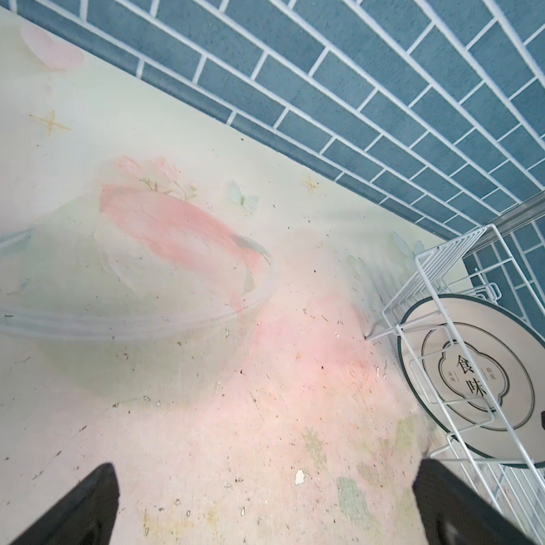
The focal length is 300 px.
- Which side would I find the round plate at (x=530, y=384) on relative to my fingers, left or right? Answer in a sentence.
- The answer is right.
- The round plate at (x=530, y=384) — how far ahead of the fingertips along the approach axis in centimeters? Tell me briefly.
- Around 15.6 cm to go.
